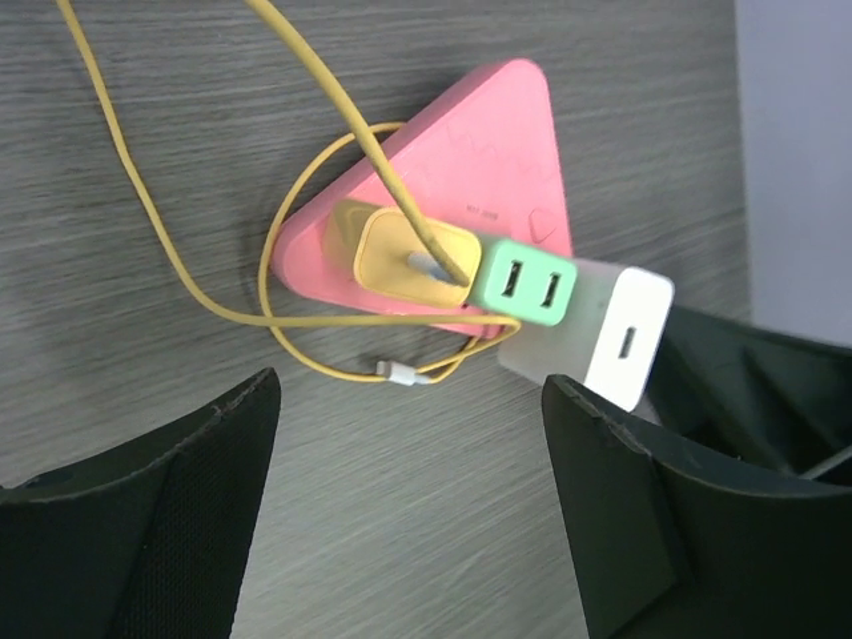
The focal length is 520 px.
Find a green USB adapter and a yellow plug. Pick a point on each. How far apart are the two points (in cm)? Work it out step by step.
Green USB adapter: pixel (527, 286), depth ≈ 18.0 cm
Yellow plug: pixel (386, 253), depth ≈ 15.9 cm
Difference in the image plane ≈ 4.8 cm
Depth difference = 18.0 - 15.9 = 2.1 cm
Total distance = √(difference in the image plane² + depth difference²) = √(4.8² + 2.1²) = 5.2 cm
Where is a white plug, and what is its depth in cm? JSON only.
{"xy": [606, 340], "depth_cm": 18.7}
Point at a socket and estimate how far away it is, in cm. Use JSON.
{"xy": [466, 145], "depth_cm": 20.5}
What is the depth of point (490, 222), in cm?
21.9
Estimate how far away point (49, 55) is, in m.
0.174
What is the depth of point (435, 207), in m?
0.207
